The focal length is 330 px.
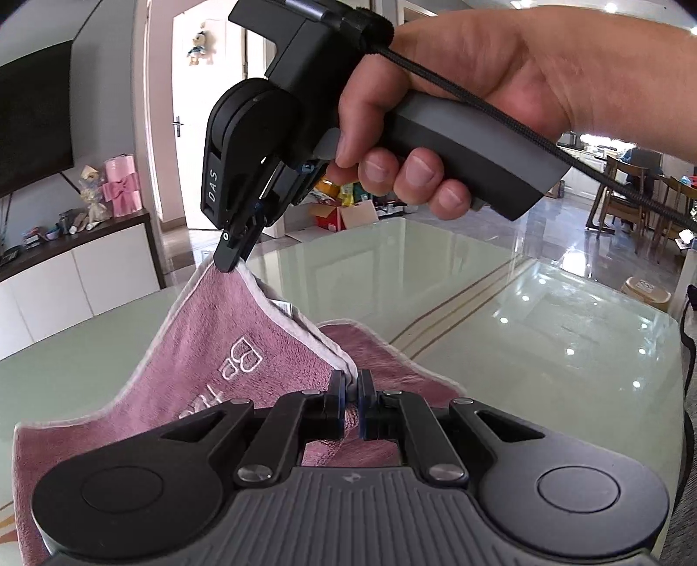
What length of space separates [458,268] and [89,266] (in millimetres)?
1494

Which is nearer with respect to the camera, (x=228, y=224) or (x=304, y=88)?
(x=304, y=88)

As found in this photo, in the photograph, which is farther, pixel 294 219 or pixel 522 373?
pixel 294 219

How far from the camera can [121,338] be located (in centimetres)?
33.2

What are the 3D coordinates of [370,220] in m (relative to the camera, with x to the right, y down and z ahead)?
(0.138, -0.595, 2.243)

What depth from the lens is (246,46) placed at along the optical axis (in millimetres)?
1647

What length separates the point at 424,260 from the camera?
0.508 m

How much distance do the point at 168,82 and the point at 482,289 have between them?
284.8 centimetres

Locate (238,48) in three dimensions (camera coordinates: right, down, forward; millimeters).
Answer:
(-790, -1797, 1650)

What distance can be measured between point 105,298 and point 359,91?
159.3 cm

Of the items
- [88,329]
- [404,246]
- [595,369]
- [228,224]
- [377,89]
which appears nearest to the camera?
[377,89]

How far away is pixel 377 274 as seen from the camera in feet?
1.535

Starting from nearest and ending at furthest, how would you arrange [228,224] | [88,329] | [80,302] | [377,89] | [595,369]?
1. [377,89]
2. [228,224]
3. [595,369]
4. [88,329]
5. [80,302]

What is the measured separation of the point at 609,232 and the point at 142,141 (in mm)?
3900

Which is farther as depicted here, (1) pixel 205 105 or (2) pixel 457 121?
(1) pixel 205 105

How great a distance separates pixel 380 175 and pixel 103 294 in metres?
1.568

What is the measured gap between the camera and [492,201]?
145 mm

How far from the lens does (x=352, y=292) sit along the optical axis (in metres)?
0.424

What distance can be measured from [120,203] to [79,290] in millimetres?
466

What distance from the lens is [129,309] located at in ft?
1.291

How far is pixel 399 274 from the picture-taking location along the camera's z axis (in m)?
0.465

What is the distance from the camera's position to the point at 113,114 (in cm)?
112.6

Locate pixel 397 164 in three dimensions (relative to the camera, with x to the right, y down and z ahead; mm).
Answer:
(24, -74, 159)
